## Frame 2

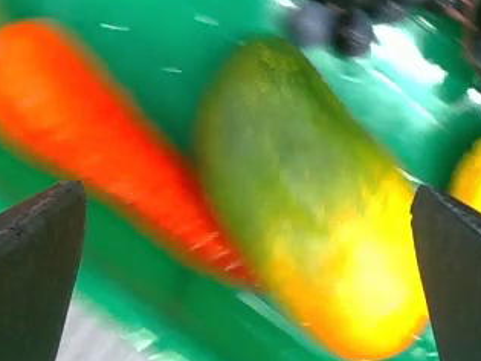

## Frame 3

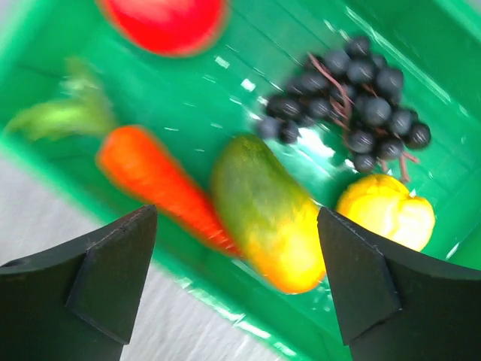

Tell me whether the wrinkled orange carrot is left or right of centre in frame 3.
Left.

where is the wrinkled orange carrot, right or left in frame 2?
Left.

